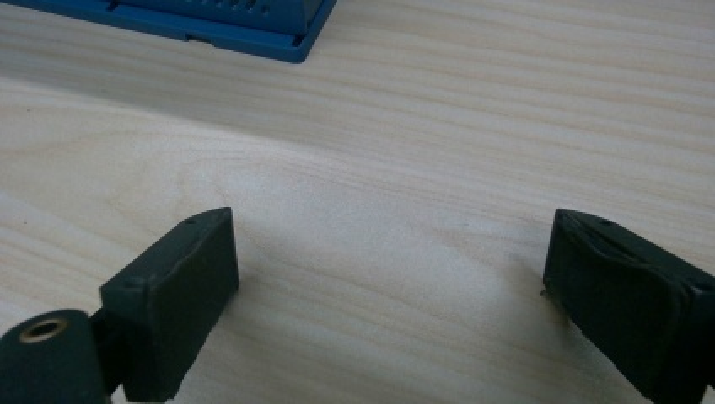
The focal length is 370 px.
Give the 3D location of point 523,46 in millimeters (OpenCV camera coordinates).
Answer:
(68, -64, 149)

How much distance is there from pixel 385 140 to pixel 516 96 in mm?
54

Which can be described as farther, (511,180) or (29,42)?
(29,42)

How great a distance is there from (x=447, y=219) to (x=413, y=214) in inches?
0.41

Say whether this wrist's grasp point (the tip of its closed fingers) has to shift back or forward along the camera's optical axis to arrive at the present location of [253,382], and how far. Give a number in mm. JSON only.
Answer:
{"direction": "back", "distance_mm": 21}

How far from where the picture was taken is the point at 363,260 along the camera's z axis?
10.6cm

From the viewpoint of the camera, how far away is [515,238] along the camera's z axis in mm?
109

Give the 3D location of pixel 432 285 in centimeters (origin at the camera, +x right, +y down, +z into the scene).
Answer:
(2.1, 2.3, 10.2)

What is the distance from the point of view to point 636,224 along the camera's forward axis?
0.365 feet

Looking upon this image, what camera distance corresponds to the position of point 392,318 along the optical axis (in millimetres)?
98

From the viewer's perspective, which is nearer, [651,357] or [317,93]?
[651,357]

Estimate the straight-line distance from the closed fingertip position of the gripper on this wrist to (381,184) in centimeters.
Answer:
1.3

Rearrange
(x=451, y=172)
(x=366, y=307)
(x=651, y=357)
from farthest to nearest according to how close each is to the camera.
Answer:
(x=451, y=172) → (x=366, y=307) → (x=651, y=357)

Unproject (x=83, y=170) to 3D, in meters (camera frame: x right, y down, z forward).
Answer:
(-0.090, -0.010, 0.120)

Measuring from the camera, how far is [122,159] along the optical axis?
0.12 metres

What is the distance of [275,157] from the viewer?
0.12 meters

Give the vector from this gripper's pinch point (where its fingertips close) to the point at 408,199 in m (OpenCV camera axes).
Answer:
(0.007, -0.007, 0.003)

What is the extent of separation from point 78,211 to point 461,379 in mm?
122

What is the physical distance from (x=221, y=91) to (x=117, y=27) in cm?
6.3

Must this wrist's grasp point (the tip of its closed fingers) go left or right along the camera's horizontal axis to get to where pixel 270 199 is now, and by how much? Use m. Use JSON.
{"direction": "left", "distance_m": 0.036}

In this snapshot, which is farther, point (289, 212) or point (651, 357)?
point (289, 212)

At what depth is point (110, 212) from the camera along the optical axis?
11.3 centimetres

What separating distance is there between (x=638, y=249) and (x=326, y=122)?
9.6 cm

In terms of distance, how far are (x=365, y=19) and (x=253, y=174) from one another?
0.285 feet

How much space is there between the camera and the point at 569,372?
9.2cm

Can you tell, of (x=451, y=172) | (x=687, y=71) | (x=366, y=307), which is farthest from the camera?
(x=687, y=71)

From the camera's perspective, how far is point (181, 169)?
0.395 feet
